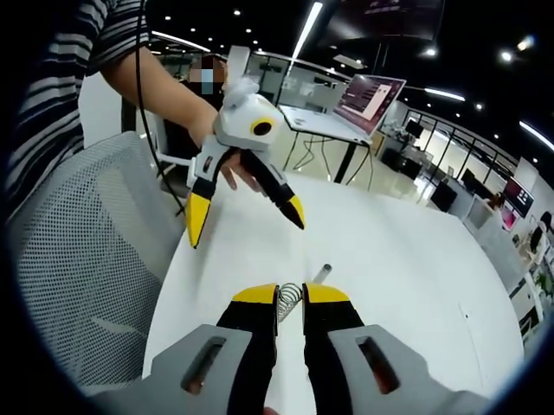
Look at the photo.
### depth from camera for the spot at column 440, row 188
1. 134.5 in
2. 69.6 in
1

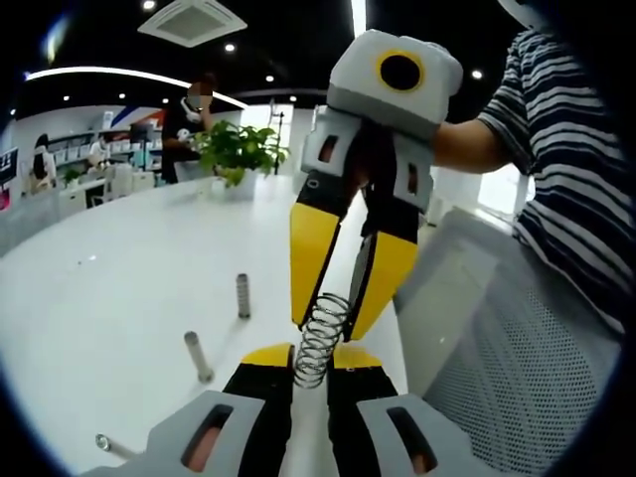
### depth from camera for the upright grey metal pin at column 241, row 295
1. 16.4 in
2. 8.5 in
2

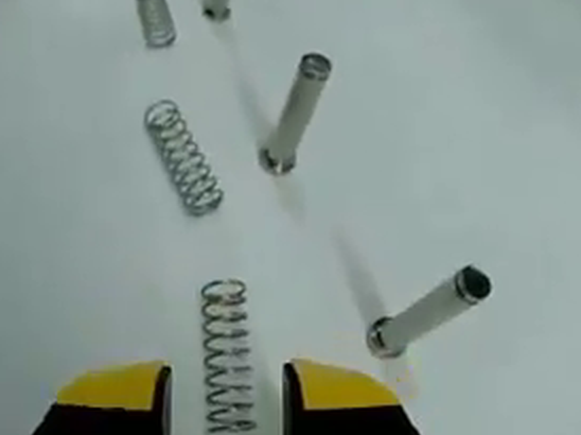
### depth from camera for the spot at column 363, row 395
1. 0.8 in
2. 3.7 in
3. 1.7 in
2

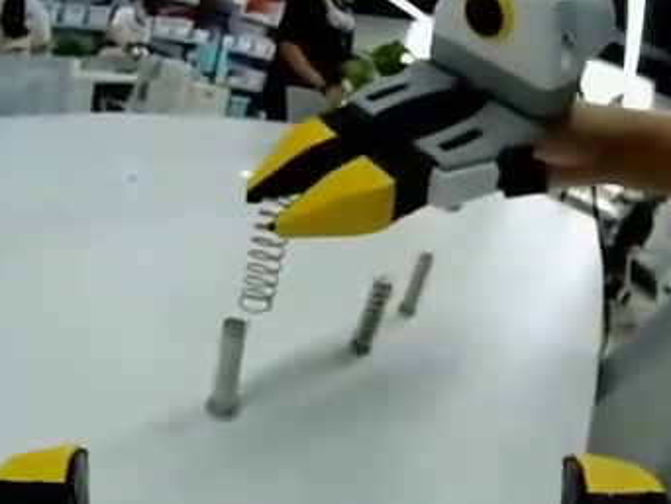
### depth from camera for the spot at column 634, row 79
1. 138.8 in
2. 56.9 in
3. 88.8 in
1

